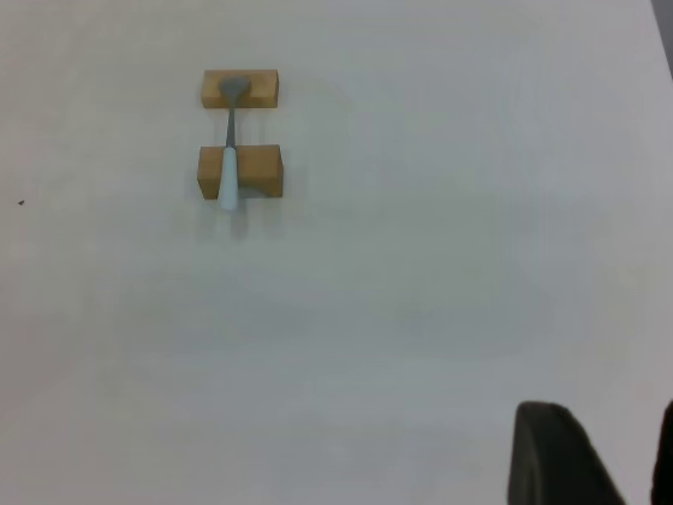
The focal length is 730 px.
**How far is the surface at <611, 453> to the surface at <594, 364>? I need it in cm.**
5.9 centimetres

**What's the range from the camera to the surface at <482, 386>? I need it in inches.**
19.4 inches

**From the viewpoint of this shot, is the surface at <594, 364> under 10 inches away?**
no

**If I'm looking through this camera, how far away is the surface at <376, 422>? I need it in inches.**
18.9 inches

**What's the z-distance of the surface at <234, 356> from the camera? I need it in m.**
0.502 metres

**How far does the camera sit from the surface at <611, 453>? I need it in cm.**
47.0 centimetres

